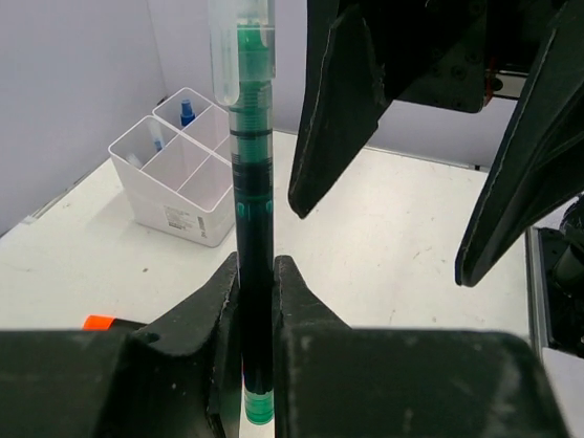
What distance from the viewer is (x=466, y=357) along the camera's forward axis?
3.4 cm

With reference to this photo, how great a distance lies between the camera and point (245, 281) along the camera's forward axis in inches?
4.33

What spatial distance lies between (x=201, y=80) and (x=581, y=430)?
829mm

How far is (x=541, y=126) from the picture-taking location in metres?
0.106

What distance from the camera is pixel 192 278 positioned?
546mm

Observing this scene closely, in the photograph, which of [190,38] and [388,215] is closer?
[388,215]

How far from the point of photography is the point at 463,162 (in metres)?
0.787

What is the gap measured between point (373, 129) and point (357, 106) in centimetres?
1.9

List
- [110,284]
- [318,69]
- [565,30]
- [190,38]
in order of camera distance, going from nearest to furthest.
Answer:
[565,30] → [318,69] → [110,284] → [190,38]

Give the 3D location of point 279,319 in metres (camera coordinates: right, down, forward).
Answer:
(-0.003, 0.021, 0.087)

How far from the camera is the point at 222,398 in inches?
2.84

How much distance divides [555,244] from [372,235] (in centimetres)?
24.9

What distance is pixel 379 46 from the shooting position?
0.543 feet

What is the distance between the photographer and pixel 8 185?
60.9cm

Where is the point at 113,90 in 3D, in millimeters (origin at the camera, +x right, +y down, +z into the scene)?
(-338, -243, 764)

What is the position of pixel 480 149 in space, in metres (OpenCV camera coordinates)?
(0.345, -0.128, 0.761)

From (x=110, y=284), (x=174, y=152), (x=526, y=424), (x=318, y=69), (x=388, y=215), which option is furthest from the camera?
(x=388, y=215)

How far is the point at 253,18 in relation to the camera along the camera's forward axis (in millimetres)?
83

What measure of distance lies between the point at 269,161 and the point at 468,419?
7.6 centimetres

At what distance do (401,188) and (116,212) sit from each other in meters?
0.459

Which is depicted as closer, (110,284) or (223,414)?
(223,414)

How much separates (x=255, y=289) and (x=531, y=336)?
1.622 ft

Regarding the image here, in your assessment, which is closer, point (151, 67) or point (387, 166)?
point (387, 166)
